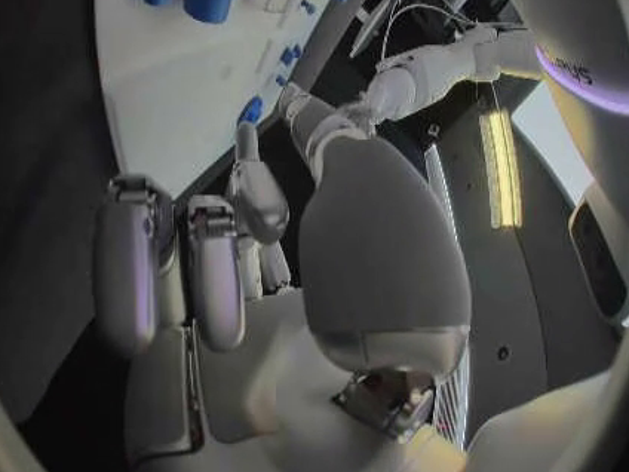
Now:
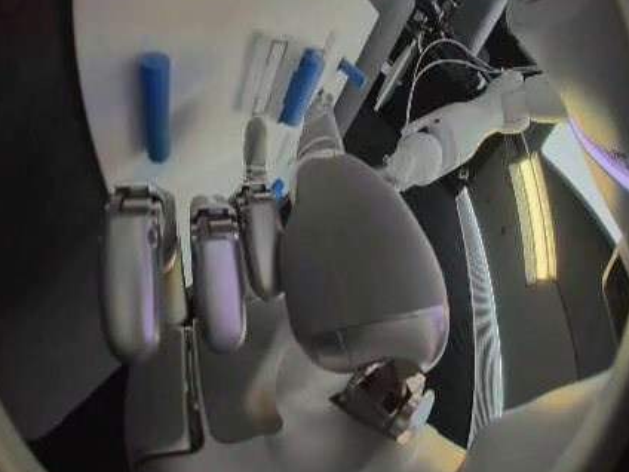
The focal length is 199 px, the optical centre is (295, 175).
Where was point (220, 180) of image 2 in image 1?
[204, 67]
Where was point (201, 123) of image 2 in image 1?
out of view
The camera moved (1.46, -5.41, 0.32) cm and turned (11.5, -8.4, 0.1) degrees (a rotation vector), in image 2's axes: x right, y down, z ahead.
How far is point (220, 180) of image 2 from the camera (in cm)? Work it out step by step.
In image 1: (204, 67)
Lens distortion: too large to triangulate
Depth by eye ≈ 20.3 cm
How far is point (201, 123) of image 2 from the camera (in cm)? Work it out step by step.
In image 1: out of view, so can't triangulate
Depth by eye ≈ 13.5 cm
